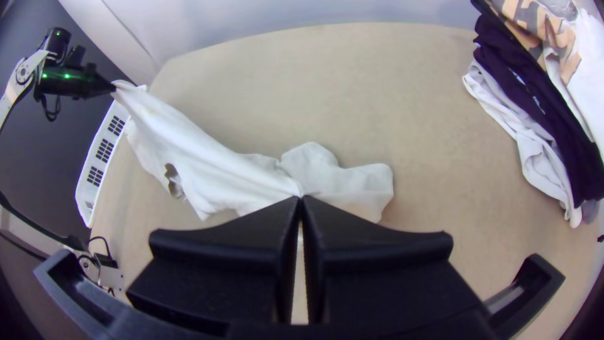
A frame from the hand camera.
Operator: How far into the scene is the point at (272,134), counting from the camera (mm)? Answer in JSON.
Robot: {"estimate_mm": 322}
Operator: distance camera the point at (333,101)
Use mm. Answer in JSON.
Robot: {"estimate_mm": 315}
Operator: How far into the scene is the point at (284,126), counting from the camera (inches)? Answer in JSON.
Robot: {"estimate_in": 12.7}
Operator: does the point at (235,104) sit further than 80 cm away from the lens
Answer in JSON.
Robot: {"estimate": false}
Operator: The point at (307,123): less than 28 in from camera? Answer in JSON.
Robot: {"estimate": true}
